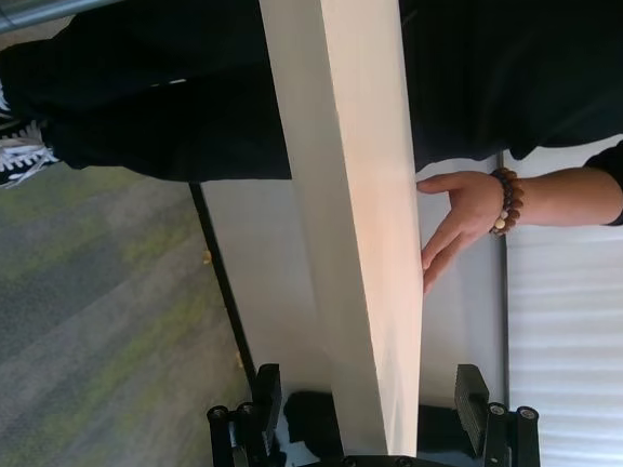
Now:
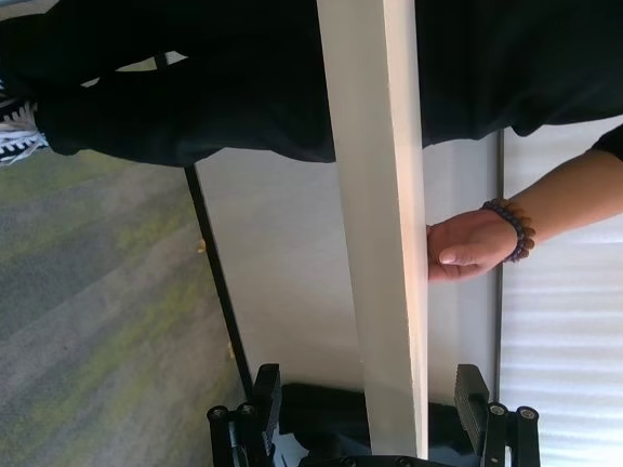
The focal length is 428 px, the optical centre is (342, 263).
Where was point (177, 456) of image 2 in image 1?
out of view
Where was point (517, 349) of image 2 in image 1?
[525, 351]
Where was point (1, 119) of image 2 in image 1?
[9, 136]
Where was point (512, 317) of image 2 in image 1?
[518, 318]
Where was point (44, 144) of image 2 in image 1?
[51, 160]
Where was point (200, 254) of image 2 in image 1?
[206, 265]
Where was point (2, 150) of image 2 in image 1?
[11, 166]
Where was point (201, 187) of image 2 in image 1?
[205, 199]
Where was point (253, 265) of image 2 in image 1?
[259, 274]
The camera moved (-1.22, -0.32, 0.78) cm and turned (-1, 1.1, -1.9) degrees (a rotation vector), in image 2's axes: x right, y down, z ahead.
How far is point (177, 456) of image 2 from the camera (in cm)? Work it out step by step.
In image 1: out of view, so can't triangulate
Estimated depth ≈ 122.3 cm
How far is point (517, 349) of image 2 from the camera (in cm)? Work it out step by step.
In image 1: (525, 351)
Lens distortion: small
Without the rotation = (525, 351) rotated by (1, -1.1, 1.9) degrees = (512, 348)
Parallax in x = 512 − 517 = -5 px, too small to triangulate
Estimated depth ≈ 142.9 cm
